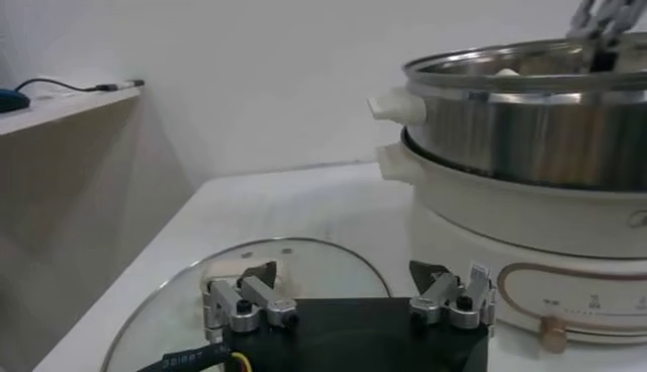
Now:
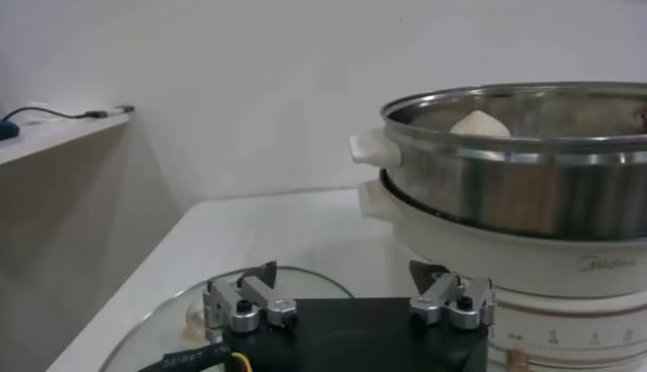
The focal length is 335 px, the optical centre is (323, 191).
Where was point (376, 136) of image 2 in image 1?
[398, 93]
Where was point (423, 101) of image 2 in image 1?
[445, 60]
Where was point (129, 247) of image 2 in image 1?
[144, 224]
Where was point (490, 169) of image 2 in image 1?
[526, 114]
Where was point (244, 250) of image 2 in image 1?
[258, 223]
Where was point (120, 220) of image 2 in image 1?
[134, 198]
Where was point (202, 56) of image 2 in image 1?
[211, 25]
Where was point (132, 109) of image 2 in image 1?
[143, 83]
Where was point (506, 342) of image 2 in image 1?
[541, 308]
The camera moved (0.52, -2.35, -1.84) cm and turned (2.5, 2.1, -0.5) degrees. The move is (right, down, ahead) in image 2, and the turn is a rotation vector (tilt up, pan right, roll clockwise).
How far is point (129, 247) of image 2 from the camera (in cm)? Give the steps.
Same point in image 1: (144, 224)
Lens distortion: small
With the camera's turn undone = (144, 224) rotated by (-2.5, -2.1, 0.5) degrees = (127, 238)
Parallax in y = 238 - 247 = -9 px, too small to triangulate
Depth ≈ 80.1 cm
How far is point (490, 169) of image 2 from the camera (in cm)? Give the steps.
Same point in image 1: (526, 114)
Lens distortion: small
With the camera's turn undone = (526, 114) rotated by (-2.5, -2.1, 0.5) degrees = (508, 132)
Parallax in y = 132 - 169 = -37 px
Pixels from centre = 132 - 191 = -59 px
Depth = (focal length · move down - pixels from centre · move ahead) / parallax = (335 · (-2.35) - (-59) · (-1.84)) / (-37) = (-787.25 - 108.56) / (-37) = -895.81 / (-37) = 24.2 cm
